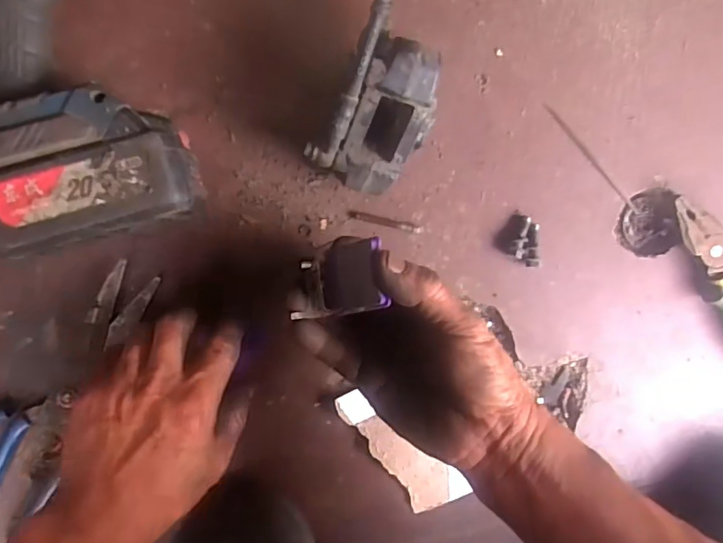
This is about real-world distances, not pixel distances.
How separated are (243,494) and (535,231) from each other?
27.1 centimetres

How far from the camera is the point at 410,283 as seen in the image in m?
0.29

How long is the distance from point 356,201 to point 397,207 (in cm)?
2.9

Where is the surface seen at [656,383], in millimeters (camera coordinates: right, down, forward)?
(227, 86, 423)

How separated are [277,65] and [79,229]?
0.17 m

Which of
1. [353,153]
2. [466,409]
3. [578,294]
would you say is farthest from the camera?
[578,294]

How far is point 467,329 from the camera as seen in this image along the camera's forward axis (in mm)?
288

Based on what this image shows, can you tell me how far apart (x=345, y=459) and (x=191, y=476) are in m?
0.13

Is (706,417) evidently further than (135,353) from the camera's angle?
Yes

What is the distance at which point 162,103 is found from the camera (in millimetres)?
363

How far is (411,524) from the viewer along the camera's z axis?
415 millimetres

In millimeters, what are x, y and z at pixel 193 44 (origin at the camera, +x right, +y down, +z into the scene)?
(-112, -151, 363)

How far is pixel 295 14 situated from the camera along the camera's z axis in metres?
0.37

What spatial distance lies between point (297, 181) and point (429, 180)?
0.09 metres

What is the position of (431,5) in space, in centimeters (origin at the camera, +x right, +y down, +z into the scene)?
(4.8, -18.3, 37.4)

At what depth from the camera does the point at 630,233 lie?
16.45 inches

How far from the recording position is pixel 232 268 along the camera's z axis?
37.7cm

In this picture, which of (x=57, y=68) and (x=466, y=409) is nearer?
(x=466, y=409)

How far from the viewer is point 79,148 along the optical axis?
29.5cm

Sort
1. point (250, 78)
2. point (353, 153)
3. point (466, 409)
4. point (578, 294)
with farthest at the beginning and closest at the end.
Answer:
point (578, 294) → point (250, 78) → point (353, 153) → point (466, 409)

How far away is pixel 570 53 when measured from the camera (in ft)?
1.26

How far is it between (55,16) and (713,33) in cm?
45.2
